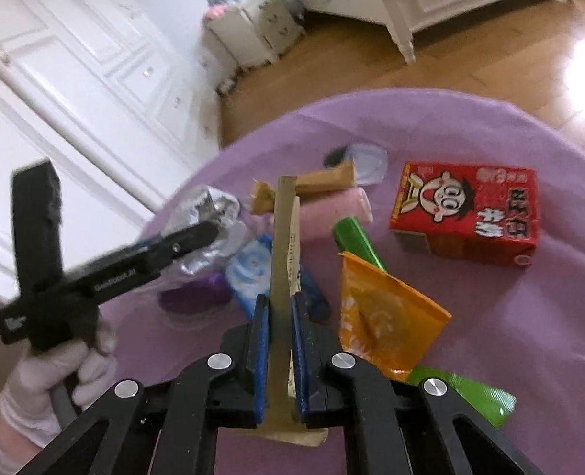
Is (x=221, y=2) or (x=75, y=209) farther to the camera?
(x=221, y=2)

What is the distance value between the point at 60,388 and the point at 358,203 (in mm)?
240

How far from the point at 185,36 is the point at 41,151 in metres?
2.189

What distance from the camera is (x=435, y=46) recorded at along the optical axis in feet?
4.046

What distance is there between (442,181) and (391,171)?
0.068 meters

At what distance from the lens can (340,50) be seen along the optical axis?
1704 millimetres

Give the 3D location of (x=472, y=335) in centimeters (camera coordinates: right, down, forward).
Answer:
(10.9, 5.9, 14.7)

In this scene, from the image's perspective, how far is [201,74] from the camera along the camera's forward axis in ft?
6.585

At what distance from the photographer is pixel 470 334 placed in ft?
0.485

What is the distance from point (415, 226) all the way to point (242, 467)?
0.690ft

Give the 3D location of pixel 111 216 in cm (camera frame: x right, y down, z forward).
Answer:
(-42.2, -4.9, 59.8)

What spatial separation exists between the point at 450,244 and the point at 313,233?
96mm

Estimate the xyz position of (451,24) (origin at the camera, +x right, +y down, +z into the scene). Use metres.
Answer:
(1.013, -1.308, 1.275)

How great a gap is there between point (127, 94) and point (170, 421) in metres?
1.136

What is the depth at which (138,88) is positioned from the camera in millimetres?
954

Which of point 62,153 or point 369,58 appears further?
point 369,58

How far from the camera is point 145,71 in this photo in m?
1.094

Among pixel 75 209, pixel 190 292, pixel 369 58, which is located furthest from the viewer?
pixel 369 58

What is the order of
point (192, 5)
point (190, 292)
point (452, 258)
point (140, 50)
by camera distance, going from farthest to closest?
1. point (192, 5)
2. point (140, 50)
3. point (190, 292)
4. point (452, 258)

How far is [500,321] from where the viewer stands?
5.57 inches

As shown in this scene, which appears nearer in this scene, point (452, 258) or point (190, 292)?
point (452, 258)

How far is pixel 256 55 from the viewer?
2171 millimetres

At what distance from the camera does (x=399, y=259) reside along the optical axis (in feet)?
0.638
